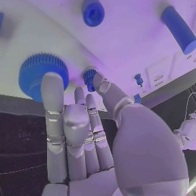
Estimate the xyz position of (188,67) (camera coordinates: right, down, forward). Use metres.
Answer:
(0.253, -0.086, 0.177)

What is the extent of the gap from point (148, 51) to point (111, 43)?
0.065 metres

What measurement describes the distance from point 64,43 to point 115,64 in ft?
0.212

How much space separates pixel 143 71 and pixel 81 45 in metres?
0.130

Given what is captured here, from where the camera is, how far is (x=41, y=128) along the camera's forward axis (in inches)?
24.02

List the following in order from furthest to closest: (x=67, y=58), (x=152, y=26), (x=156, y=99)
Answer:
(x=156, y=99) → (x=67, y=58) → (x=152, y=26)

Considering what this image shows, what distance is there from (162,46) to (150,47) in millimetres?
31

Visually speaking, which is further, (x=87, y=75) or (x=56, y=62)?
(x=87, y=75)

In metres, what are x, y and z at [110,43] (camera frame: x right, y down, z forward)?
(0.011, -0.045, 0.088)

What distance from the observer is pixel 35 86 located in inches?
3.54

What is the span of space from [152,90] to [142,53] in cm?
21.5

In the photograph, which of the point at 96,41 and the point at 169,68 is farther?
the point at 169,68

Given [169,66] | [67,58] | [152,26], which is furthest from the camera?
[169,66]

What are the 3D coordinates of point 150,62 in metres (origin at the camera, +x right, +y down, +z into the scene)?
(0.092, -0.054, 0.147)

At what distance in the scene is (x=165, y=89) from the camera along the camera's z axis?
322 mm

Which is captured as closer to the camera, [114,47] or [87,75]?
[114,47]

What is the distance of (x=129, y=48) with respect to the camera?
0.100 meters

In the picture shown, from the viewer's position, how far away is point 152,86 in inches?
9.02

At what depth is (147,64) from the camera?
0.491 ft

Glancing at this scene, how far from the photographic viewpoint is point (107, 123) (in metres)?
0.939

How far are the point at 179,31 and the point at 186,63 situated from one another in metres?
0.193

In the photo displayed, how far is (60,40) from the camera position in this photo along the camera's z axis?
80mm

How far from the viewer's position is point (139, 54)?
110 millimetres
